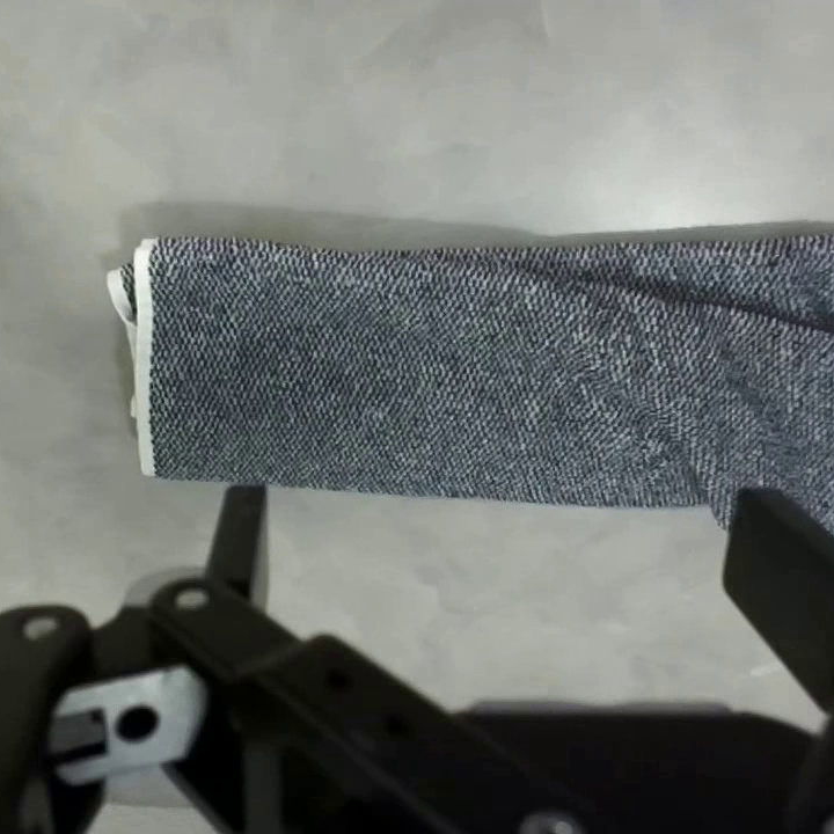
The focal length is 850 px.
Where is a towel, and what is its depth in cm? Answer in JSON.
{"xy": [604, 374], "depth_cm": 38.6}
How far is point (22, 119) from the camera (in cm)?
39.7
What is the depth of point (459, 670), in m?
0.550
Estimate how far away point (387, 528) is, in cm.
50.1
